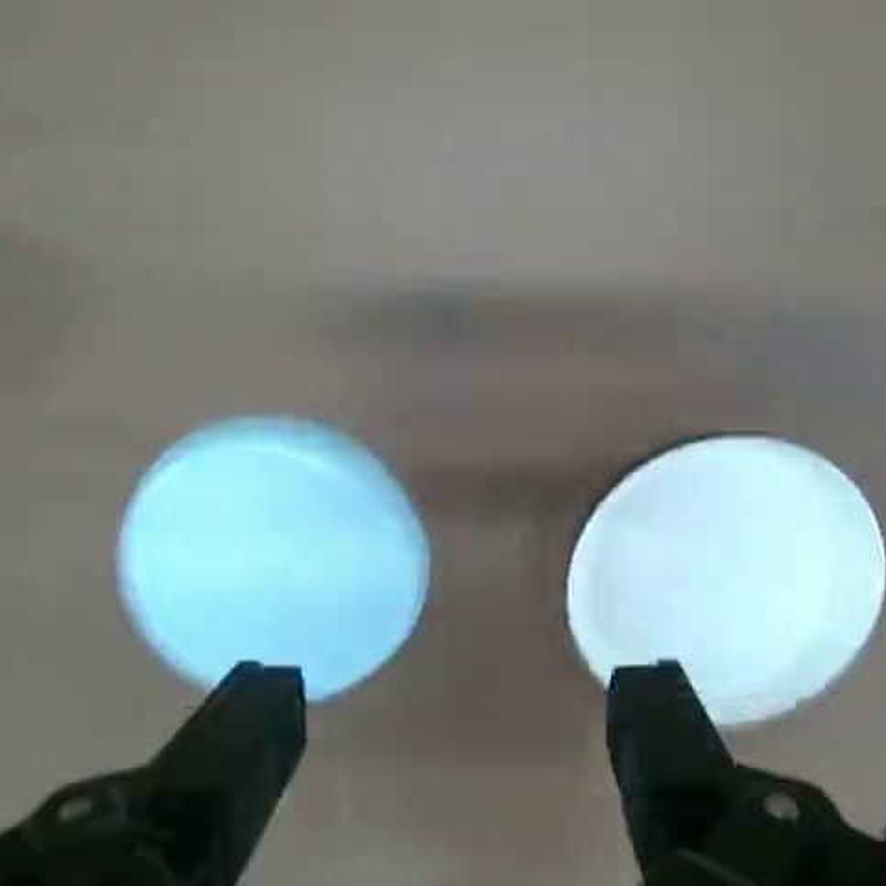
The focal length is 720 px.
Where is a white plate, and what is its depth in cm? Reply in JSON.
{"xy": [731, 558], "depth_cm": 42.8}
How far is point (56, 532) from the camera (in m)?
0.430
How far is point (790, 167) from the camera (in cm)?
37.1
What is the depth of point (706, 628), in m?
0.442
